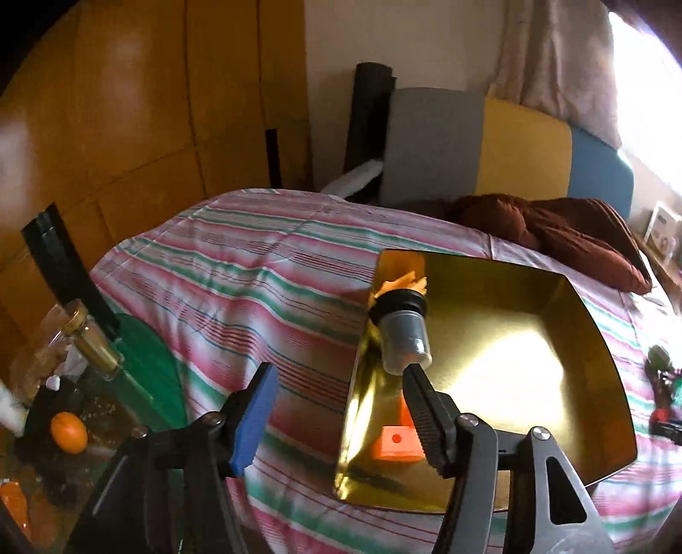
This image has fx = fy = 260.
**Is the orange block located at (394,443) farther from the camera than point (406,128)? Reply YES or NO.**
NO

**How far does the camera sit from point (527,405)?**
Roughly 19.5 centimetres from the viewpoint.

**Is the black cap located at (400,302) or is point (191,212) the farther one from the camera?**
Point (191,212), it's more distant.

**Distance of point (462,362) from camera < 20 centimetres? Reply YES or NO.**
NO

**Estimate the camera's range to point (200,219).**
Close to 55.7 centimetres.

**How far is point (330,462) from where the picture was taken?**
It's about 18.0 centimetres away.

